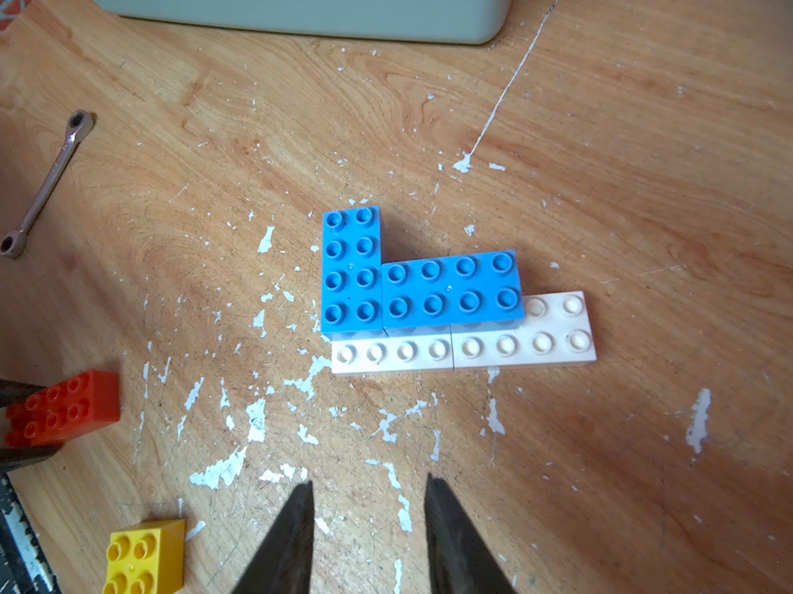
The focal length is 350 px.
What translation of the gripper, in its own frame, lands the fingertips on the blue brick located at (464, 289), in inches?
1.7 to the right, 0.8 up and 3.4 forward
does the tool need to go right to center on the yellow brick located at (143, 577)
No
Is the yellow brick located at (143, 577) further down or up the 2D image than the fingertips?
Down
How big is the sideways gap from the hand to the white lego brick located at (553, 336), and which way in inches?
3.6 to the right
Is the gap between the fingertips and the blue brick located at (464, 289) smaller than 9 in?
Yes
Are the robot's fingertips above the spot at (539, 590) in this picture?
Yes
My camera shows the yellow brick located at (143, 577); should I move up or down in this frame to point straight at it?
down
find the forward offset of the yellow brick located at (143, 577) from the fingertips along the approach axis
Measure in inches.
1.5
